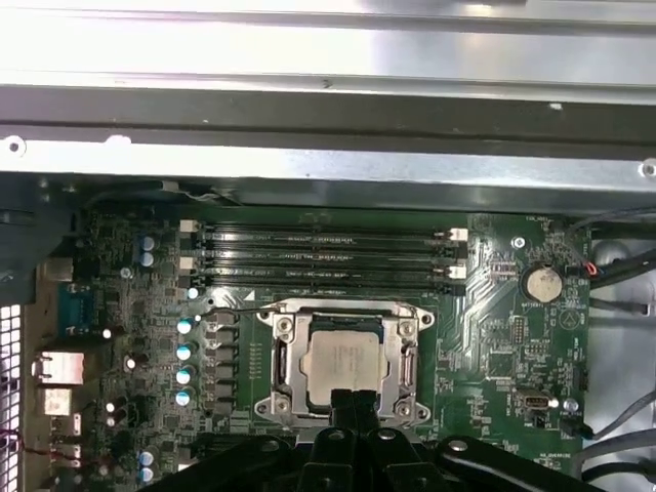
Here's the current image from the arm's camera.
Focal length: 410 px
Question: The spot at [115, 339] or the spot at [217, 139], which one's closer?
Options: the spot at [217, 139] | the spot at [115, 339]
Answer: the spot at [217, 139]

Question: Range to the green motherboard seen at [492, 349]?
Options: 24 cm | 12 cm
Answer: 24 cm

Question: Range to the spot at [377, 376]?
Options: 70 cm | 23 cm | 40 cm | 13 cm
Answer: 23 cm

Question: The spot at [268, 280] — depth?
Options: 24 cm | 16 cm
Answer: 24 cm

Question: farther from camera: the spot at [375, 296] than the spot at [338, 460]?
Options: Yes | No
Answer: Yes

Question: Could you estimate how far the spot at [90, 40] is from the camera?
Options: 26 cm | 40 cm
Answer: 26 cm

